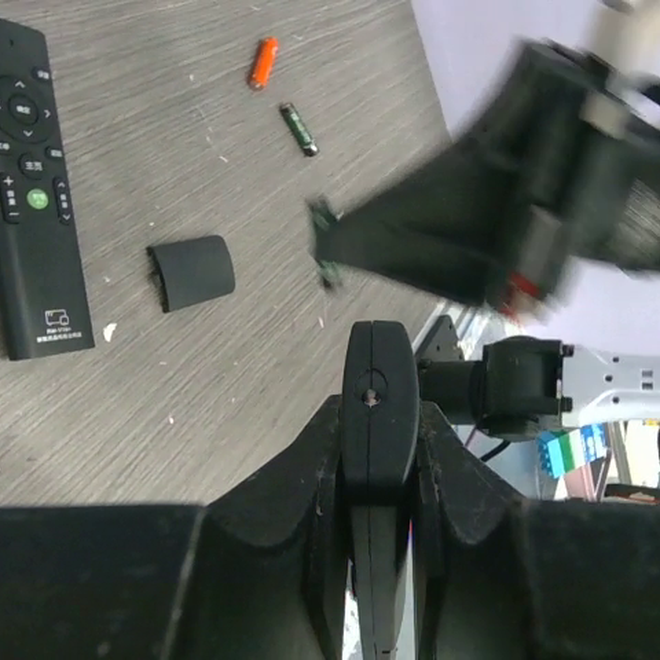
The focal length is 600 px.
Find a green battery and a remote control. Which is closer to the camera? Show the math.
Green battery: pixel (288, 110), depth ≈ 44.4 cm
Remote control: pixel (0, 48), depth ≈ 25.8 cm
Depths: 25.8 < 44.4
Closer: remote control
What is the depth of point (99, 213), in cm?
31.0
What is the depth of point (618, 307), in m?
0.79
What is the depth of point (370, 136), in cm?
55.4
